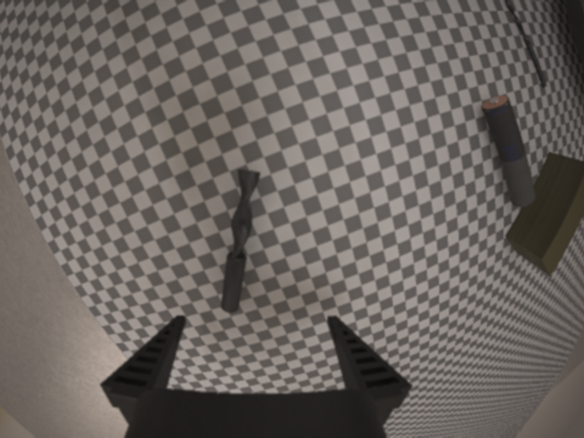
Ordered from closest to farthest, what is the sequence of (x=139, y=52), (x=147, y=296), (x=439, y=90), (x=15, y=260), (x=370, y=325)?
1. (x=139, y=52)
2. (x=439, y=90)
3. (x=147, y=296)
4. (x=370, y=325)
5. (x=15, y=260)

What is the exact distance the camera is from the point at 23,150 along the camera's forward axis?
0.332ft

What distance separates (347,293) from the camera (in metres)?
0.151

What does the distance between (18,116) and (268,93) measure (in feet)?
0.479

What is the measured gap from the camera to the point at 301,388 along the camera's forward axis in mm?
179

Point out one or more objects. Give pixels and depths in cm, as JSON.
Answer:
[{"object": "battery", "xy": [510, 149], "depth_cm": 11.6}, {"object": "block", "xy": [551, 212], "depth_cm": 12.3}]

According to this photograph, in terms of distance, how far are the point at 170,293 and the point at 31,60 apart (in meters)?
0.163

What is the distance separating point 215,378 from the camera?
0.168 meters

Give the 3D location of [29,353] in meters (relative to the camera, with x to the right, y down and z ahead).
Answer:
(-1.771, 0.960, 1.113)

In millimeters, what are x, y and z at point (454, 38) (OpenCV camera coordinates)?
(91, -95, 109)

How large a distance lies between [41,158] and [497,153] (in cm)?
26.4

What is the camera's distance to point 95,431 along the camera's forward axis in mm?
1474

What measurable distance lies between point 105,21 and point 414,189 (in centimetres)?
17.9

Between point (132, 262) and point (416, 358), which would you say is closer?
point (132, 262)

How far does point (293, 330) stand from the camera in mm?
157

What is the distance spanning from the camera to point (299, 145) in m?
0.121

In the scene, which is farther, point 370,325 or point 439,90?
point 370,325

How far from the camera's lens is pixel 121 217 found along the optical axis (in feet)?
0.403
